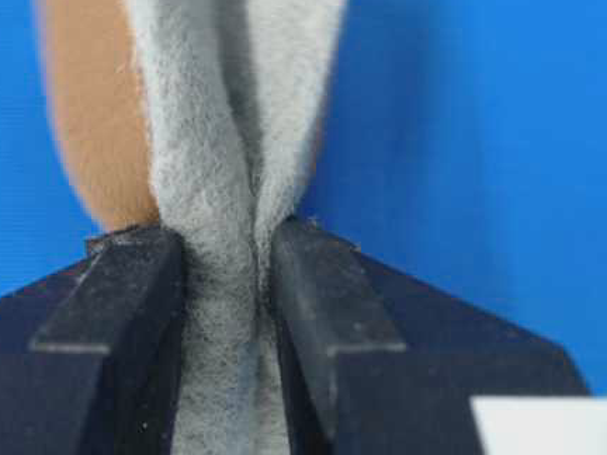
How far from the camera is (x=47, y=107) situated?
17.9 cm

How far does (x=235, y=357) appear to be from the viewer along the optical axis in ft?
0.505

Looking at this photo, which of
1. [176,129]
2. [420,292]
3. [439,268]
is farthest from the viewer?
[439,268]

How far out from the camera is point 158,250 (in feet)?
0.409

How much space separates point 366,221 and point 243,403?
0.047 meters

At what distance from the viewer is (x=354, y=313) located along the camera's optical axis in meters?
0.096

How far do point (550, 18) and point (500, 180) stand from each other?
35 mm

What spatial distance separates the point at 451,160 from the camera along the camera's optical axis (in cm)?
18.6

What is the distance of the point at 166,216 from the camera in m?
0.144

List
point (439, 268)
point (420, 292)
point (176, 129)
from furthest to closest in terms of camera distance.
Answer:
point (439, 268) > point (176, 129) > point (420, 292)

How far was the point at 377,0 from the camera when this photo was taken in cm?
18.5

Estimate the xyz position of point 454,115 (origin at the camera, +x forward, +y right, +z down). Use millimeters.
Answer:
(186, 30, -23)

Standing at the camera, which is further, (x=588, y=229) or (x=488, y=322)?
(x=588, y=229)

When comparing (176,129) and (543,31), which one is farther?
(543,31)

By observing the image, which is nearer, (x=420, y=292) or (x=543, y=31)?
(x=420, y=292)

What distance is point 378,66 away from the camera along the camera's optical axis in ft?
0.606

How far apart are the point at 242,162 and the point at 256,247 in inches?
0.56

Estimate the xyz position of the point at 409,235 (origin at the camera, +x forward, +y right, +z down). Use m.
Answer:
(0.184, 0.021, 0.002)

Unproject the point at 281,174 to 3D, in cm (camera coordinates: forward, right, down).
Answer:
(15.3, -0.4, -0.9)

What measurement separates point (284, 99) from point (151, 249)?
43 millimetres

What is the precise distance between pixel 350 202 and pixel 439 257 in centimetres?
2.1

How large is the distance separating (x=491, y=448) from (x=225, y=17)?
0.104 metres

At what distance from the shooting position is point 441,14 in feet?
0.612
